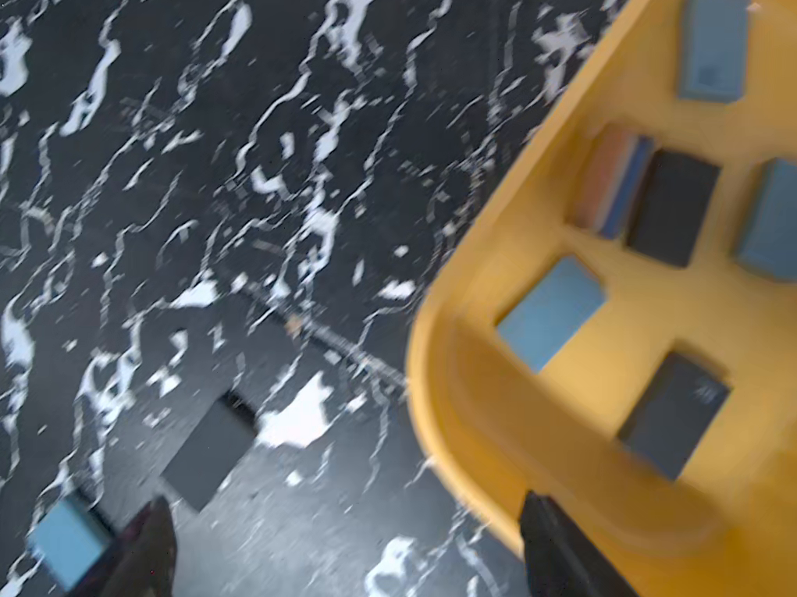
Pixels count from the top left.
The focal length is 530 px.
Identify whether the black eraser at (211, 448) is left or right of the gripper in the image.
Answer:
Left, as far as I can tell.
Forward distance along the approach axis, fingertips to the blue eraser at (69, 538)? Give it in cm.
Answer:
Estimated 9.6 centimeters.
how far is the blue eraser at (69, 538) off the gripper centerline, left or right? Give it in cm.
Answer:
13.4 centimeters left to line up with the blue eraser at (69, 538).
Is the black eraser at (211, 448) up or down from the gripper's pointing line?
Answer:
To aim directly at the black eraser at (211, 448), the end effector must shift, in its own frame, down.
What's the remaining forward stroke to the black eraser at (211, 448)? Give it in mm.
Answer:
Around 112 millimeters forward.
